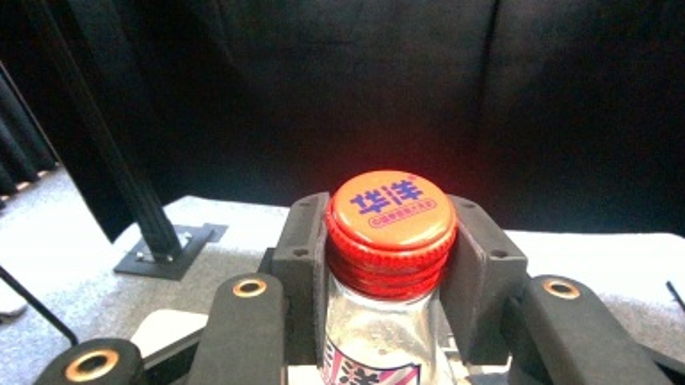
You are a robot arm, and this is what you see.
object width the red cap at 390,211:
2.8 centimetres
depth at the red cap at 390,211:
9.2 centimetres
